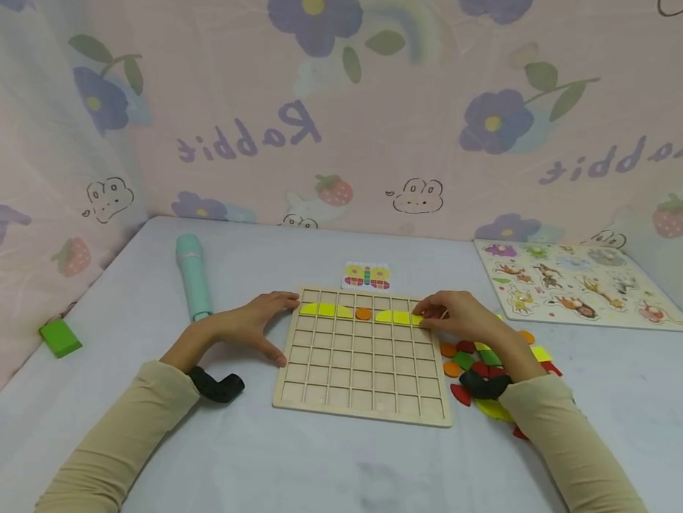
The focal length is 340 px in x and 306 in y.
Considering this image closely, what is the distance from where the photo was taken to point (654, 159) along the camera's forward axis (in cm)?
57.2

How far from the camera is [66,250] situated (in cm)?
46.0

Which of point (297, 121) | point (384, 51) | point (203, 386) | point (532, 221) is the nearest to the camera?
point (203, 386)

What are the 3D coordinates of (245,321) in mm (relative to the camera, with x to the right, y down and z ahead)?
(-127, 95, 446)

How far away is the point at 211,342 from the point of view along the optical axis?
41.2cm

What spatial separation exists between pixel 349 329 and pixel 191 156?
424 mm

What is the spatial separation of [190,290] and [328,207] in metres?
0.305

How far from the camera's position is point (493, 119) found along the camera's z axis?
0.519 meters

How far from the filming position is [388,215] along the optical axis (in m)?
0.677

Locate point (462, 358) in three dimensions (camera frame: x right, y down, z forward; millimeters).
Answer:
(171, 161, 495)

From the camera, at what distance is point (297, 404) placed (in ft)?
1.399

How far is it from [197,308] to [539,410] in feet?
1.502

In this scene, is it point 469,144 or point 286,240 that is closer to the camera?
point 469,144

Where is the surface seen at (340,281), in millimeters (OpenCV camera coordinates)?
(-2, 48, 601)

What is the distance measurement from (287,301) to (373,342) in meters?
0.142

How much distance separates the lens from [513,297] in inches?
23.53

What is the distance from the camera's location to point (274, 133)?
1.784ft

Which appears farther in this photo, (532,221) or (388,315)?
(532,221)

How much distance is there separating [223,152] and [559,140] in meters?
0.538

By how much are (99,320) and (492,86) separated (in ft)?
2.236

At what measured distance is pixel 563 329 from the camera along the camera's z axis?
55.2 centimetres

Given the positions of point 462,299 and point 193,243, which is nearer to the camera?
point 462,299

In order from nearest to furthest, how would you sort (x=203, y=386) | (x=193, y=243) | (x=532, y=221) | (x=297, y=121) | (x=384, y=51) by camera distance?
(x=203, y=386)
(x=384, y=51)
(x=297, y=121)
(x=193, y=243)
(x=532, y=221)
